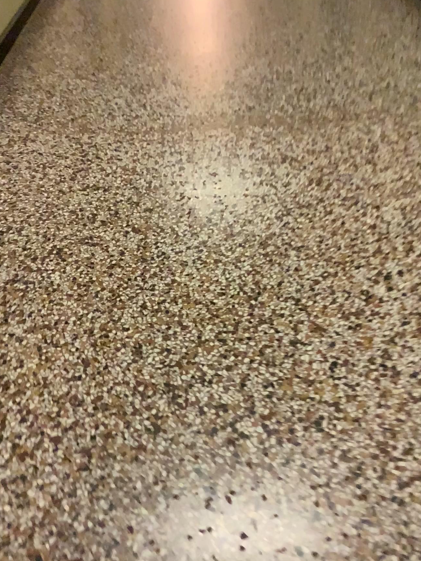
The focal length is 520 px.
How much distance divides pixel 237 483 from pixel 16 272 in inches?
40.1

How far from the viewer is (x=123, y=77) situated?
2851 millimetres

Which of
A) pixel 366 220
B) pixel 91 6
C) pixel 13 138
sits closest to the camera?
pixel 366 220

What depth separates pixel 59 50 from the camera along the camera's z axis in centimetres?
317

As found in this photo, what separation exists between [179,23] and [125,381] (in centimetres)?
288

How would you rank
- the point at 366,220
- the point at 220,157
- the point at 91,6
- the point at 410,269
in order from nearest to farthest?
the point at 410,269
the point at 366,220
the point at 220,157
the point at 91,6

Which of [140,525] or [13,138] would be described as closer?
[140,525]

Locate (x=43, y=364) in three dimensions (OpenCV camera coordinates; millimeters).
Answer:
(-466, 234, 1441)

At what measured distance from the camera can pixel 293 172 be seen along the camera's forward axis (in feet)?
6.85

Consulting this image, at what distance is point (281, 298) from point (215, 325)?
227mm

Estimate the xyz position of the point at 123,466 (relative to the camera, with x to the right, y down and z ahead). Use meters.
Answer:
(-0.21, 0.44, 1.22)

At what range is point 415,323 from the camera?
149 cm

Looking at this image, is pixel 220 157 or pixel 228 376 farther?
pixel 220 157

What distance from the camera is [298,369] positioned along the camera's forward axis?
1397 millimetres

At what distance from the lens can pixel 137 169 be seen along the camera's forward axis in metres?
2.14

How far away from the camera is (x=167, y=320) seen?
5.05ft

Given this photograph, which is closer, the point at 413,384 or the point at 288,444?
the point at 288,444

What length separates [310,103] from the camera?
252 centimetres

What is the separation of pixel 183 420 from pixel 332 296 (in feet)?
1.98

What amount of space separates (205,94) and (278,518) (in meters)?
2.14

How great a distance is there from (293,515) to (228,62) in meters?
2.55

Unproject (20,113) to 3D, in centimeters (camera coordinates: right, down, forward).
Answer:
(-94, -83, 257)

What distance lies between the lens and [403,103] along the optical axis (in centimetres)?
248
